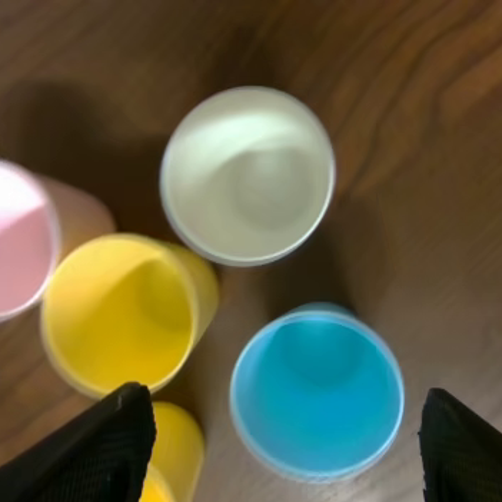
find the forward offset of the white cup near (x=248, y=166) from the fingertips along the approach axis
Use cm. 20.7 cm
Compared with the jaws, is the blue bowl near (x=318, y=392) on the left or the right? right
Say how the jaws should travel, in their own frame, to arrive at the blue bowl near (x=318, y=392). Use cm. right by 2.2 cm, down by 11.9 cm, forward by 14.7 cm
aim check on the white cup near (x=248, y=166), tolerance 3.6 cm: yep
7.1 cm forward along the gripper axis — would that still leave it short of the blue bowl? yep
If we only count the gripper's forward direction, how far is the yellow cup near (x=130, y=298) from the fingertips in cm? 17.5 cm
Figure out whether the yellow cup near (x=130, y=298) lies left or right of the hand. left
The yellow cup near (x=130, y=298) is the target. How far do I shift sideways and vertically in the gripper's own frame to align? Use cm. left by 9.3 cm, down by 7.1 cm
